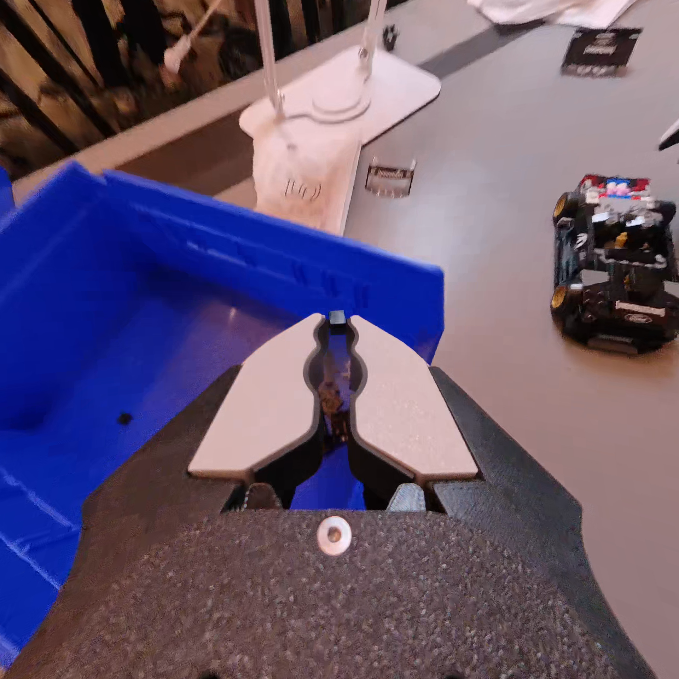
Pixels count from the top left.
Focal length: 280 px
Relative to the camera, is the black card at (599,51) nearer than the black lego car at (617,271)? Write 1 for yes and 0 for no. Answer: 0
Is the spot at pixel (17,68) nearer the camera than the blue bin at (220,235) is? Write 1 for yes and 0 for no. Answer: 0
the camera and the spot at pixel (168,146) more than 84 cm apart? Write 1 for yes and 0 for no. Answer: 0
